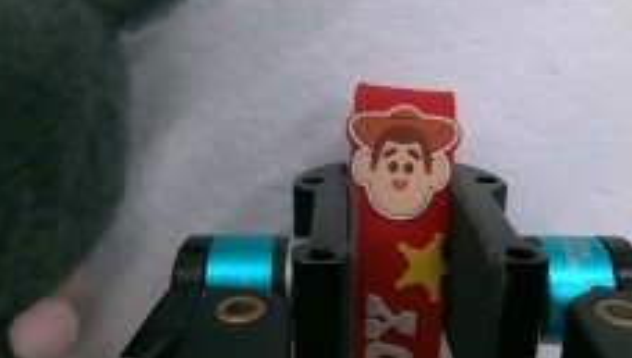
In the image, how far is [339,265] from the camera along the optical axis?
2.69 inches

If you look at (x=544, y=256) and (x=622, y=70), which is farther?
(x=622, y=70)

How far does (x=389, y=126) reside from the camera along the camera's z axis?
81mm

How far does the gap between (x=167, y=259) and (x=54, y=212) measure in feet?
0.11

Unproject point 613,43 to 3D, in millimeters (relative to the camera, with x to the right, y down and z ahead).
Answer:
(57, -26, 113)

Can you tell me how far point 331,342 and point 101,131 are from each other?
0.145 feet

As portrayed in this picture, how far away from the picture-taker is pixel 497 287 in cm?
6.7

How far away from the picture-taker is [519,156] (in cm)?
11.2

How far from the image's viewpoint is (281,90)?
0.11m

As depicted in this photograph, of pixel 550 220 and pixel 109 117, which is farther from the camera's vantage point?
pixel 550 220

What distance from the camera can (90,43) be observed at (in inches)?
3.16

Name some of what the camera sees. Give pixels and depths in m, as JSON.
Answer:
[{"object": "flat red rubbery strap", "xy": [392, 312], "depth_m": 0.082}]

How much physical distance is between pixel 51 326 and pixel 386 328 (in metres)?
0.05

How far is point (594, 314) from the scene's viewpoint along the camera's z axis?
0.07 m

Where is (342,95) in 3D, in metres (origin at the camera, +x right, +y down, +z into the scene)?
(0.005, -0.016, 0.113)

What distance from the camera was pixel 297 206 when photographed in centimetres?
8.6

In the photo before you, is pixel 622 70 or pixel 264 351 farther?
pixel 622 70

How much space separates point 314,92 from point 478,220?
50 mm
